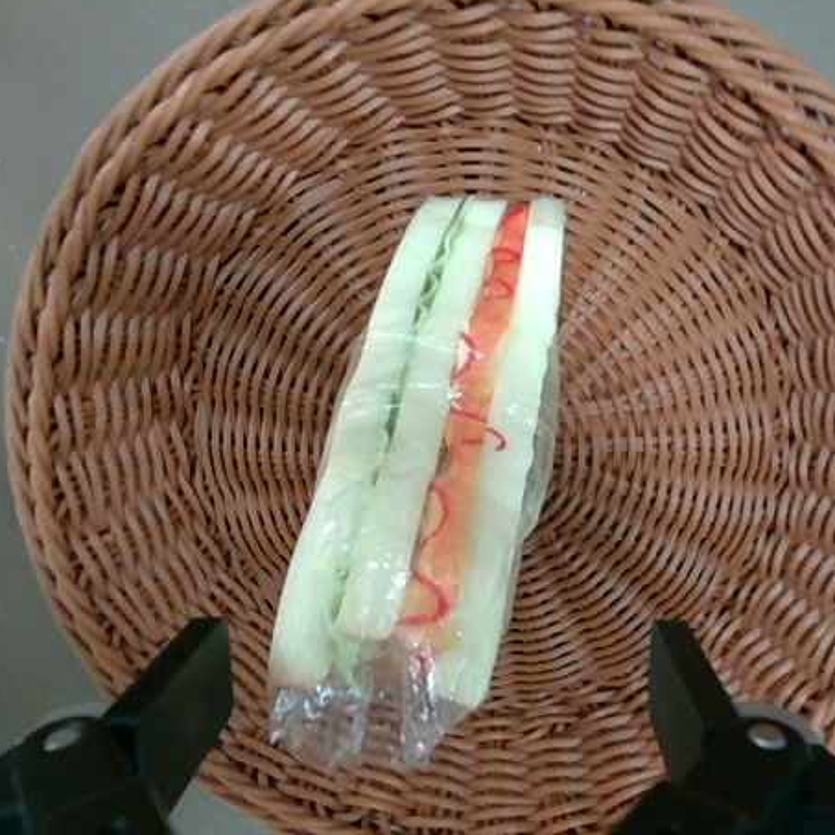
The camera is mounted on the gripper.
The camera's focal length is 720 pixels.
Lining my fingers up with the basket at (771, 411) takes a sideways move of 0.11 m right.
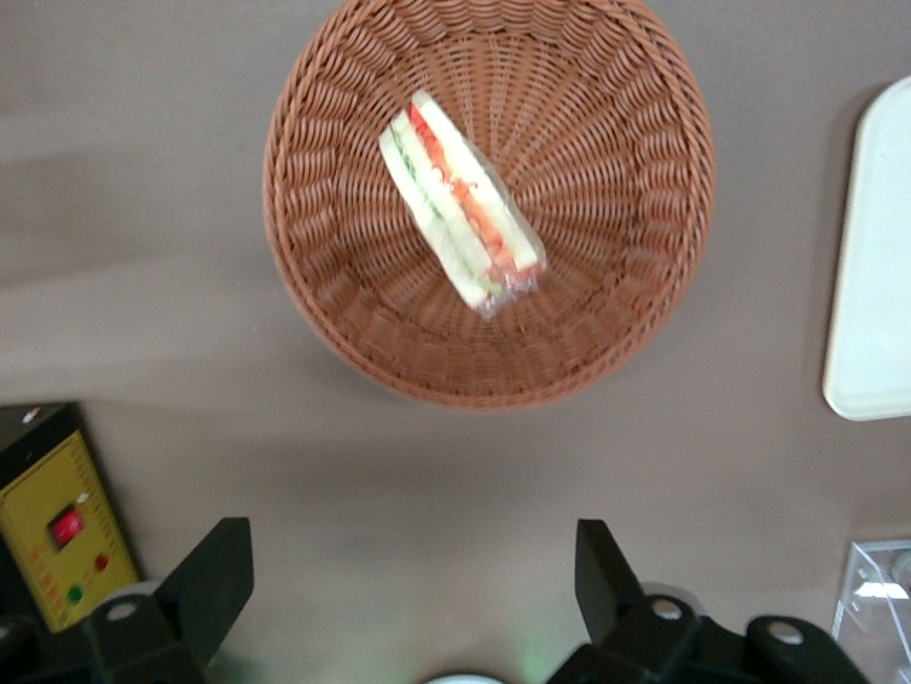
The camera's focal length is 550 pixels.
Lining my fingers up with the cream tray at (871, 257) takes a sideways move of 0.33 m right.
